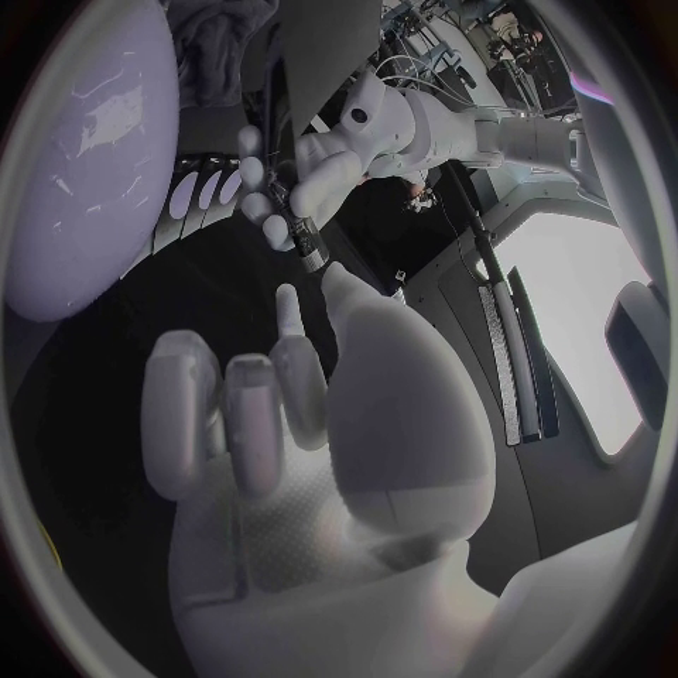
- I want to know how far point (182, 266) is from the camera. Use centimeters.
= 62
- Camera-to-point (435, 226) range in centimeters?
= 237
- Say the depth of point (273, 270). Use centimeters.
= 110
